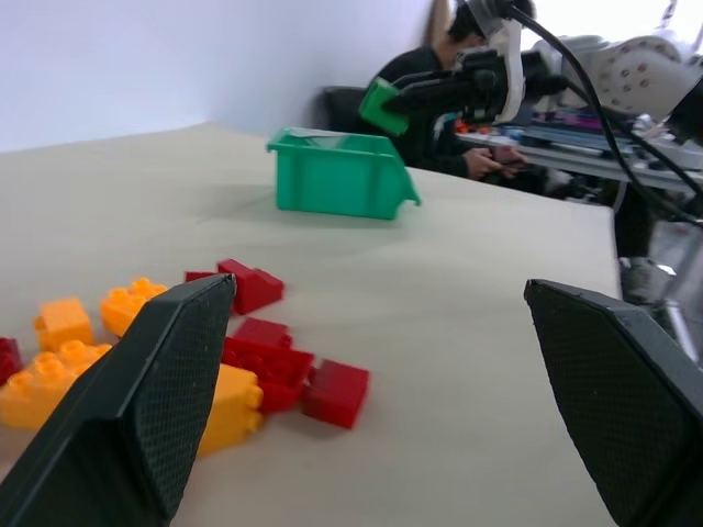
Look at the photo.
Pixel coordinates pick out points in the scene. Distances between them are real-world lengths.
Query: Say how far the point at (565, 304) is from the point at (559, 66).
Result: Best guess: 35.0 centimetres.
Query: depth from camera for the point at (600, 267)
Result: I'd say 43.1 centimetres.
Query: Give me the range from the camera to the point at (307, 392).
Result: 21.1 centimetres from the camera.
Query: Which is at a greater distance from the camera, the point at (565, 304) or the point at (15, 372)?
Result: My answer is the point at (15, 372).
Query: depth of the point at (659, 363)
Result: That's 6.4 centimetres.
Query: I need to know: is the point at (559, 66) over 50 centimetres from the camera?
Result: no
Query: Based on this photo, what's the distance between the point at (659, 363) and the point at (600, 267)?
Result: I'd say 42.0 centimetres.
